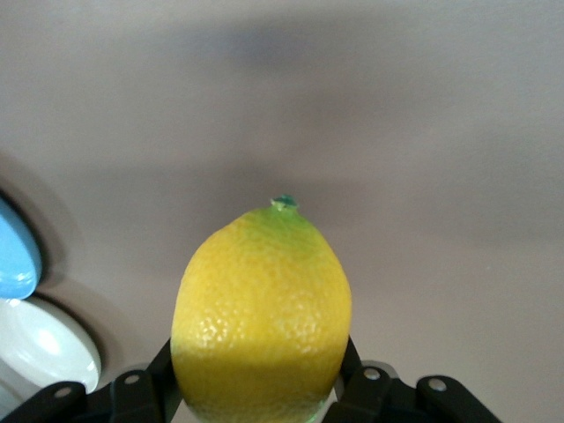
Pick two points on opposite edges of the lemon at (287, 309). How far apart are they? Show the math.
Actual span ≈ 6.1 cm
Edges: (175, 309), (351, 309)
Apparent span = 351 − 175 = 176 px
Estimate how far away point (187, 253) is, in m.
0.331
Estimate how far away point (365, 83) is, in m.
0.208
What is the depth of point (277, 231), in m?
0.117
